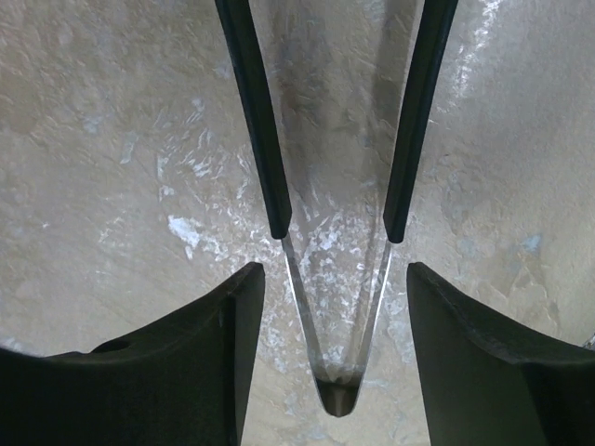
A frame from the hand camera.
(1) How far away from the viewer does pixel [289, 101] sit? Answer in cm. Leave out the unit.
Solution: 14.7
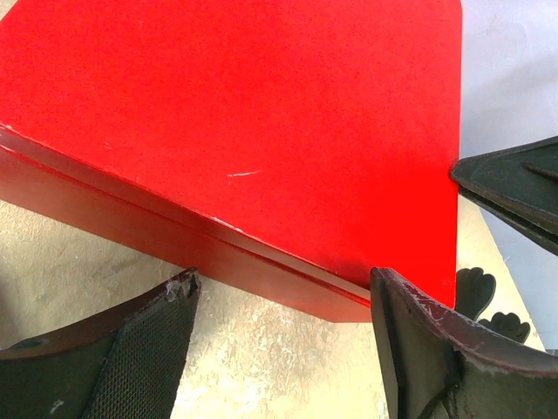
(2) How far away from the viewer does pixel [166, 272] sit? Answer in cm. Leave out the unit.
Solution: 17.8
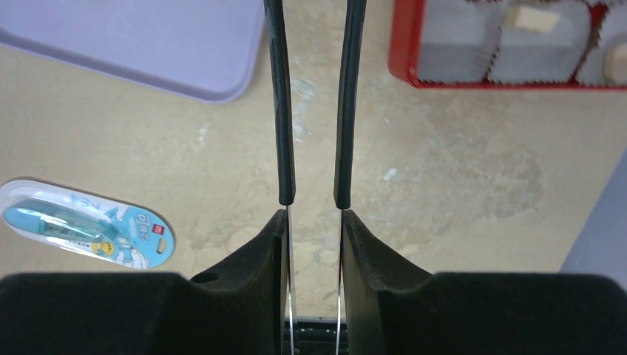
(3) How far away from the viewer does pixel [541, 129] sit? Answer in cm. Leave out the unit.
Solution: 32.0
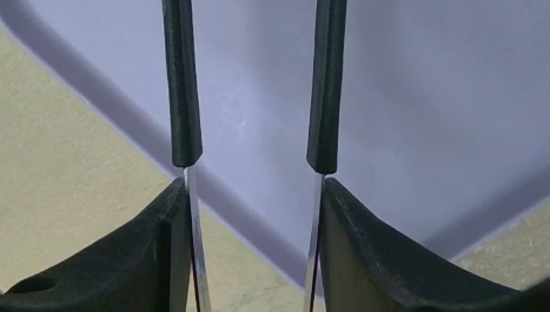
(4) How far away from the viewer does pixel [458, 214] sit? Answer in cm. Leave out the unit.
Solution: 22.2
